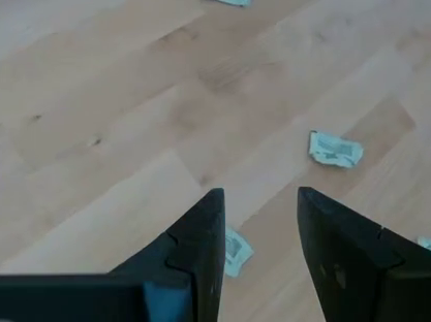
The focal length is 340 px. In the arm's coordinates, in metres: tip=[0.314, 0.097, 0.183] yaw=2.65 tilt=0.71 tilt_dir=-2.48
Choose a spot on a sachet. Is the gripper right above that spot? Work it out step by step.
Sachet: pixel (234, 250)
Going straight down, the gripper lands at: (168, 222)
Error right in the image ≈ 0.055 m
Error up in the image ≈ -0.023 m
Image right, in the arm's axes = (cos(yaw), sin(yaw)) = (cos(2.65), sin(2.65)) = (-0.882, 0.472)
Image up, in the arm's axes = (-sin(yaw), cos(yaw)) = (-0.472, -0.882)
Move = error right × image right + error up × image up = 0.055 × (-0.882, 0.472) + (-0.023) × (-0.472, -0.882) = (-0.038, 0.046) m
New position = tip + move = (0.314, 0.097) + (-0.038, 0.046) = (0.276, 0.143) m
Length of the move = √((-0.038)² + 0.046²) = 0.060 m
Lined up (within 0.02 m)? 0.060 ≥ 0.02, so no
